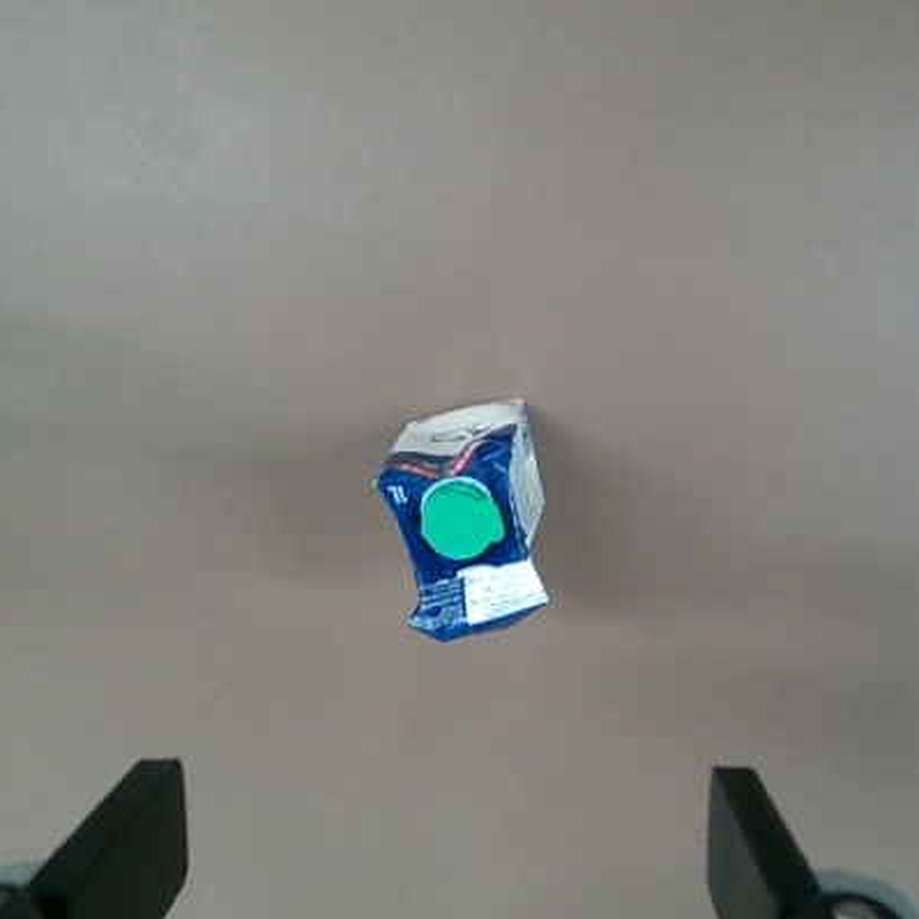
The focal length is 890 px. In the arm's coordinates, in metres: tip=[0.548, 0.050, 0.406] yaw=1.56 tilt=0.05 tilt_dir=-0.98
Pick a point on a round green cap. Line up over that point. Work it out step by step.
Round green cap: pixel (459, 512)
Where the gripper would land: (505, 534)
Offset right in the image ≈ -0.018 m
Offset up in the image ≈ 0.011 m
Image right, in the arm's axes = (cos(yaw), sin(yaw)) = (cos(1.56), sin(1.56)) = (0.011, 1.000)
Image up, in the arm's axes = (-sin(yaw), cos(yaw)) = (-1.000, 0.011)
Move = offset right × image right + offset up × image up = -0.018 × (0.011, 1.000) + 0.011 × (-1.000, 0.011) = (-0.011, -0.018) m
Goal = tip + move = (0.548, 0.050) + (-0.011, -0.018) = (0.537, 0.032) m
Distance to move = √((-0.011)² + (-0.018)²) = 0.021 m
Lined up already (within 0.02 m)? 0.021 ≥ 0.02, so no
